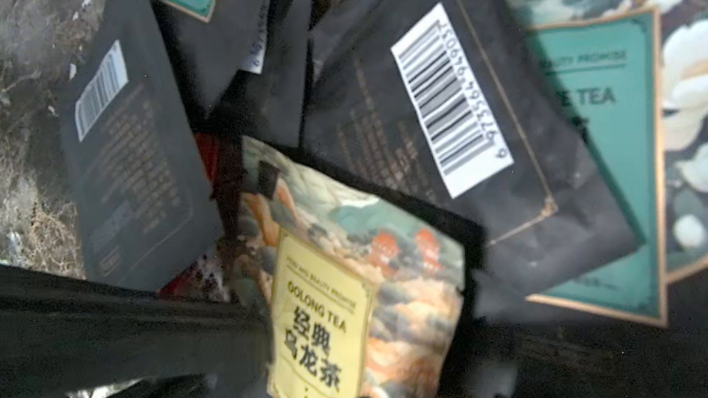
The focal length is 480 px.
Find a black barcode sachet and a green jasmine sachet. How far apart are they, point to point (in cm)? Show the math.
Black barcode sachet: pixel (450, 113), depth ≈ 10.0 cm
Green jasmine sachet: pixel (671, 113), depth ≈ 8.4 cm
Difference in the image plane ≈ 3.7 cm
Depth difference = 10.0 - 8.4 = 1.6 cm
Distance = √(difference in the image plane² + depth difference²) = √(3.7² + 1.6²) = 4.0 cm
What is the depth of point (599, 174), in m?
0.09
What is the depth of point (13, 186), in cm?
24.6
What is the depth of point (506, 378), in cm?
9.9
